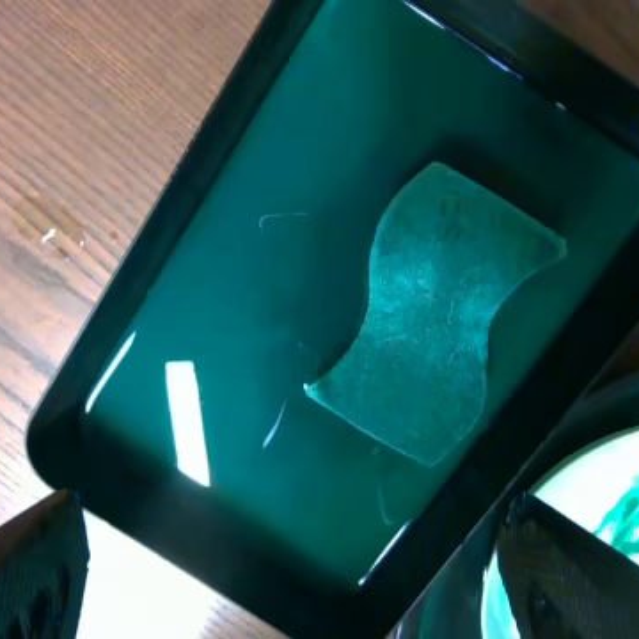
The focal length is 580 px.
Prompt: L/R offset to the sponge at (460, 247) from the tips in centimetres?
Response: right: 7.4

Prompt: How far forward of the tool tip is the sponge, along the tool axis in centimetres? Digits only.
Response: 17.1

